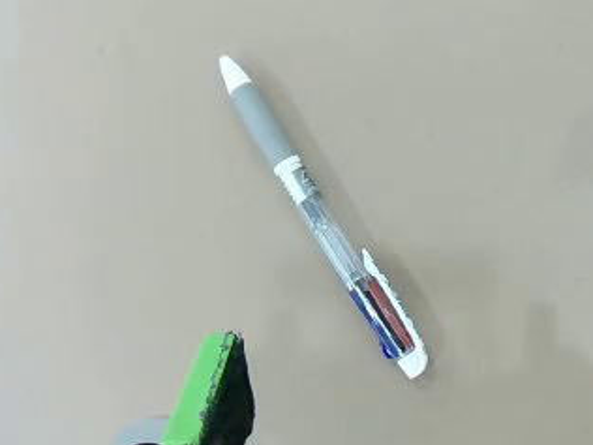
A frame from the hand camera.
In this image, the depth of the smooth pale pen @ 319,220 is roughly 24.7 centimeters.
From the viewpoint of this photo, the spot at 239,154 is 26.5 centimeters away.
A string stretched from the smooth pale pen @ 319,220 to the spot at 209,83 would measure 7.4 centimeters.
